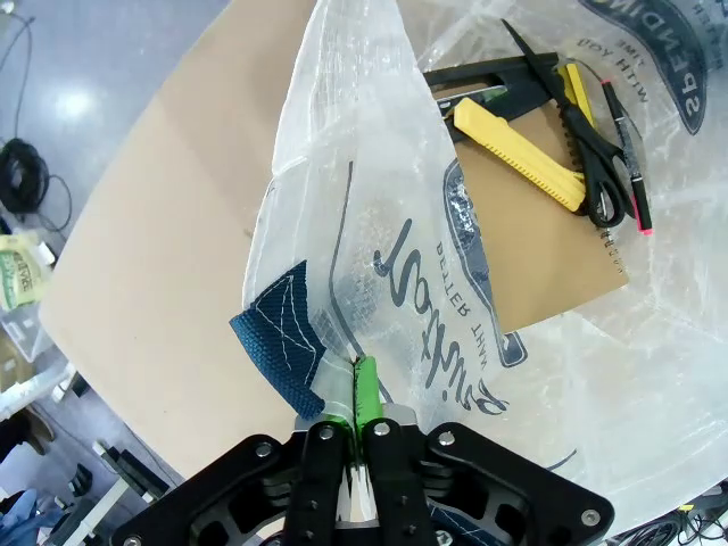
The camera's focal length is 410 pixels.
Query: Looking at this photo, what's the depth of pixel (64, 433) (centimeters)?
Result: about 173.6 centimeters
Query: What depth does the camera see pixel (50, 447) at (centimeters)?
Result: about 180.1 centimeters
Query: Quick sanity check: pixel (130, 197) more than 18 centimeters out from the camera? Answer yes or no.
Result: yes
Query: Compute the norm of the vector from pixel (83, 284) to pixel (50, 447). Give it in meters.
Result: about 2.297 meters
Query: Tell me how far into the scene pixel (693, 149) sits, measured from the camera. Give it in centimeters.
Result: about 20.3 centimeters
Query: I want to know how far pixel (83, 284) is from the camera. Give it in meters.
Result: about 0.414 meters
